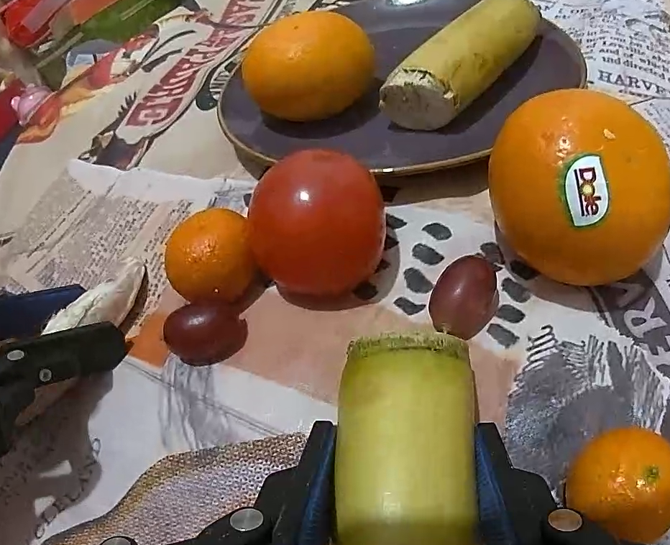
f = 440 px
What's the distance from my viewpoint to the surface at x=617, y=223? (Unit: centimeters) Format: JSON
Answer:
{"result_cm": 10.5}
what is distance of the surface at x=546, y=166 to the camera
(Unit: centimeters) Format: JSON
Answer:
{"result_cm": 11.2}
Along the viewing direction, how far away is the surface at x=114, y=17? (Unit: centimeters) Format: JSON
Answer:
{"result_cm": 115.6}
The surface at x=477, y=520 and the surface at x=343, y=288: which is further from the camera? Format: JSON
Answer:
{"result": "surface at x=343, y=288"}
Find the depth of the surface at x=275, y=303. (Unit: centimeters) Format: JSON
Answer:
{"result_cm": 15.9}
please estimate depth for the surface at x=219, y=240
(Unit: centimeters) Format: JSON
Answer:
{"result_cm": 15.1}
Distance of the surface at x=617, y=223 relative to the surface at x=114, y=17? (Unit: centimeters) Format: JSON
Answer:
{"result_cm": 157.2}
